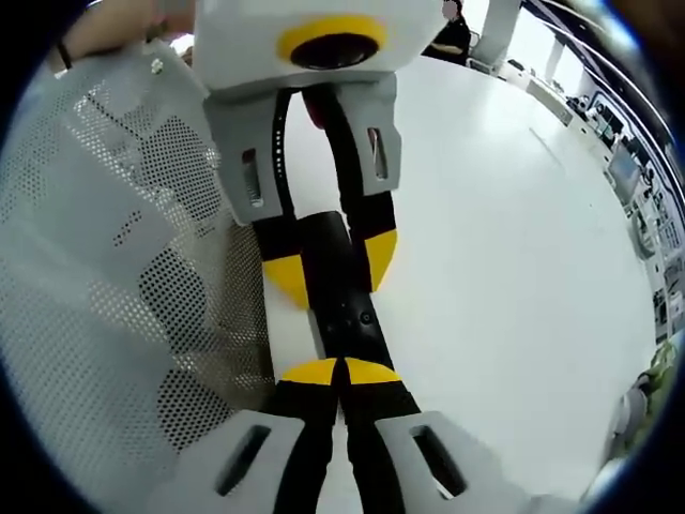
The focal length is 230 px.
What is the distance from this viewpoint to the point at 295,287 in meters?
0.128

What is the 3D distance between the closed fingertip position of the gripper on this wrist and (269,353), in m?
0.065

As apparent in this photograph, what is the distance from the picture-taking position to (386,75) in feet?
0.252

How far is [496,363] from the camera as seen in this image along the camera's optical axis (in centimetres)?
13.2

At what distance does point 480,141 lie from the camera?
0.258m

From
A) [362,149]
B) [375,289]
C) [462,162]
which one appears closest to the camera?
[362,149]

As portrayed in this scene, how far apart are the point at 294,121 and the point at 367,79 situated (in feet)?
0.701

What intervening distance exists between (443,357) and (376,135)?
0.484ft

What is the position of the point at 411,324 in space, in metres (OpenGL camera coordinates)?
(0.050, -0.047, -0.148)

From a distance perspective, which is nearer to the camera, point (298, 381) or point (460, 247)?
point (298, 381)

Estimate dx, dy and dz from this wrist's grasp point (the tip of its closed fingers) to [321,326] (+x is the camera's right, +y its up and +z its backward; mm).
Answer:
(-23, 12, -10)

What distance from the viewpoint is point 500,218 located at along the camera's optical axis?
0.193 metres

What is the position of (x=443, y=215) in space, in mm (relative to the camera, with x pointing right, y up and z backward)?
(95, 38, -191)

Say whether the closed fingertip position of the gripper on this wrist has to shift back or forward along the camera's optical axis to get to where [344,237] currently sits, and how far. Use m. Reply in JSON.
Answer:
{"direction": "forward", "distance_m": 0.031}

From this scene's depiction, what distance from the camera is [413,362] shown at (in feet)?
0.447

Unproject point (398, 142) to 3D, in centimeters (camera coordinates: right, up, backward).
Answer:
(3.0, 6.0, -10.4)

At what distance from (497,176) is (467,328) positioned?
0.671 ft

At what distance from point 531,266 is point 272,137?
24.7 cm

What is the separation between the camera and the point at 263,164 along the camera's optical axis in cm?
8.8

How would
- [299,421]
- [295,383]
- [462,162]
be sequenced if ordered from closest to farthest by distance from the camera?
1. [299,421]
2. [295,383]
3. [462,162]

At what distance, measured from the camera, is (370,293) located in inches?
6.20

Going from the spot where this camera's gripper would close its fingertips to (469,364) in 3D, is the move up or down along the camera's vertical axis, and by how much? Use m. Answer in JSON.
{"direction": "down", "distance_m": 0.024}

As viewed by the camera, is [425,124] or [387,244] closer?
[387,244]

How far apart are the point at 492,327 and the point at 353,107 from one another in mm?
180

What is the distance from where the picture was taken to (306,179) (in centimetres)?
20.5

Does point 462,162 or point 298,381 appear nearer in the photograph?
point 298,381
